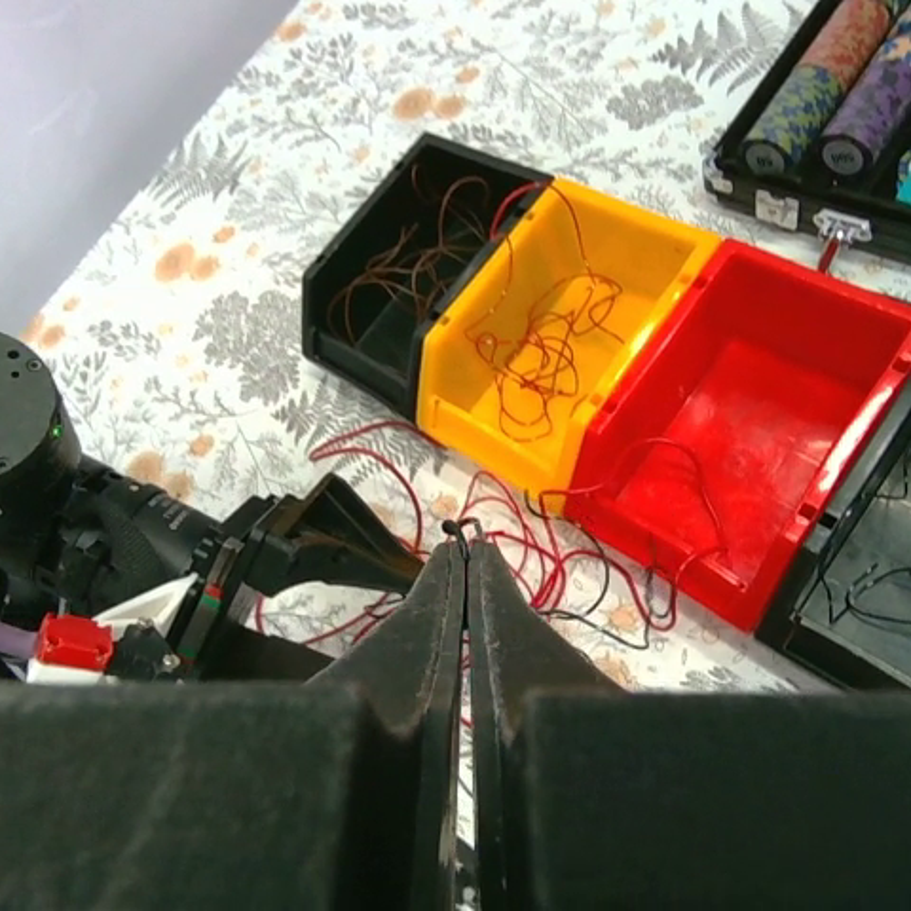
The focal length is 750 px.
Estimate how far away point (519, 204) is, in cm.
47.7
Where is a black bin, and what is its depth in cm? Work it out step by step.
Pixel: (412, 245)
Endpoints: (343, 376), (469, 151)
Apparent size = √((469 - 343)² + (376 - 151)²) = 258 px
Real size ≈ 17.8 cm
Distance from the camera = focal length × real size / apparent size = 750 × 17.8 / 258 = 51.7 cm
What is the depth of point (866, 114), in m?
0.462
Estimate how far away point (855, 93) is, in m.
0.473
